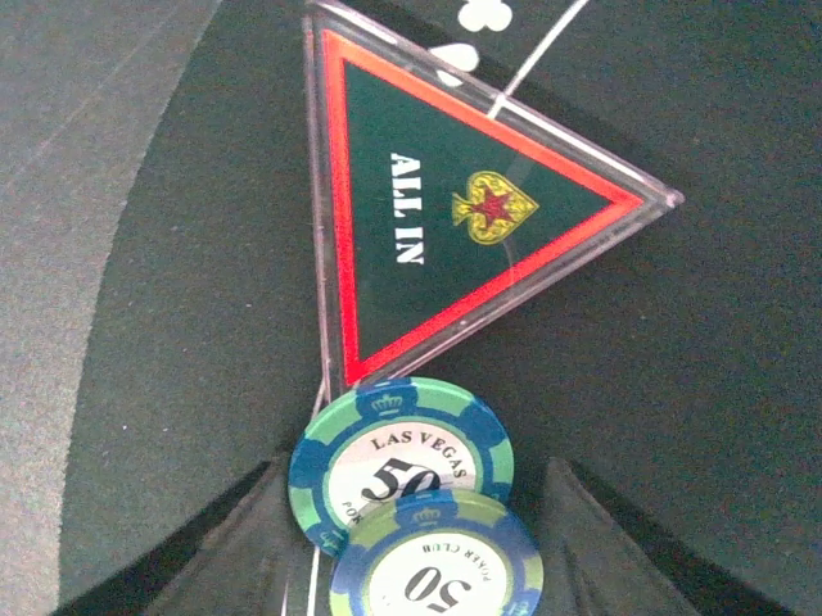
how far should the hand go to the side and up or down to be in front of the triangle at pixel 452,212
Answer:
right: 0.5 centimetres and up: 4.9 centimetres
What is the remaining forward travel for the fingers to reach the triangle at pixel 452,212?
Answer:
~1.5 centimetres
